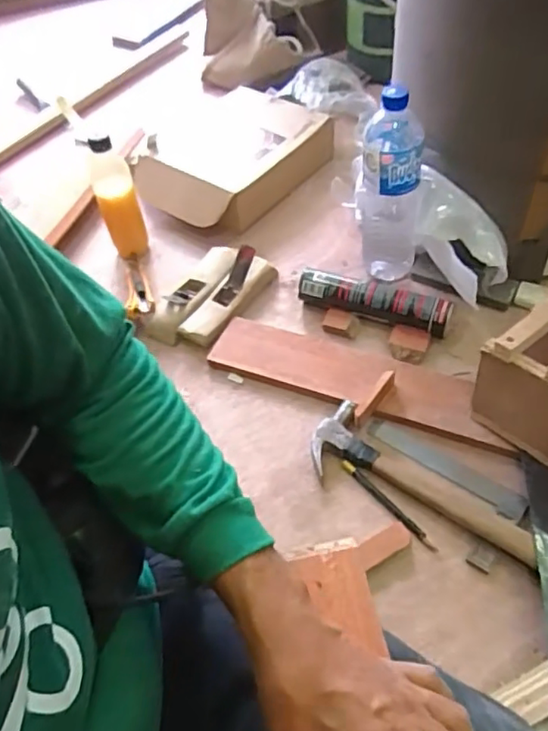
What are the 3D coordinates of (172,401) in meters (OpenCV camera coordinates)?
(-0.069, 0.027, 0.424)

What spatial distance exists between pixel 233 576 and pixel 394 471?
330mm

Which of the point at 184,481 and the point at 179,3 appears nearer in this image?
the point at 184,481

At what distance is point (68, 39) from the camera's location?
145.6cm

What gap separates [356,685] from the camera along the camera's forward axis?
34.5 cm

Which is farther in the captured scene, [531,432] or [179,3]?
[179,3]

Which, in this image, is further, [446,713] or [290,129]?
[290,129]

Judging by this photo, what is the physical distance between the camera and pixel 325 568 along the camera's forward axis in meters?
0.46

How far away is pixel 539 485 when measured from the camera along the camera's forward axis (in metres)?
0.63

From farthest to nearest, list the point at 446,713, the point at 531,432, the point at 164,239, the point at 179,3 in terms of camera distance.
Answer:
1. the point at 179,3
2. the point at 164,239
3. the point at 531,432
4. the point at 446,713

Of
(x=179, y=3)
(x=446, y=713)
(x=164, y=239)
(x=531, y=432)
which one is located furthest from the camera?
(x=179, y=3)

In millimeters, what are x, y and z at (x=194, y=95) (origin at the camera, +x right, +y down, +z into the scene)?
(-146, -529, 1212)

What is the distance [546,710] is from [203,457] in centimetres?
36.5

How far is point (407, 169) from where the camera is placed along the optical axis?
0.72 metres

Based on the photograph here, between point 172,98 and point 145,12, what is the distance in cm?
34.4

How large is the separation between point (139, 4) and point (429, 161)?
1013 millimetres

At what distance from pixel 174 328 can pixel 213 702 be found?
505 mm

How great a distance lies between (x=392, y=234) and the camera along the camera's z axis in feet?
2.60

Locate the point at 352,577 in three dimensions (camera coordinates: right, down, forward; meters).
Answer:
(0.065, 0.169, 0.454)

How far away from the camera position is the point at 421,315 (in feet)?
2.51

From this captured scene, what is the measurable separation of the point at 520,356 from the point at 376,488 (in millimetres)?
212

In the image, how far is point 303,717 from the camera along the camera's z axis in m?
0.33

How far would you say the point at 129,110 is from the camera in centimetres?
120.7
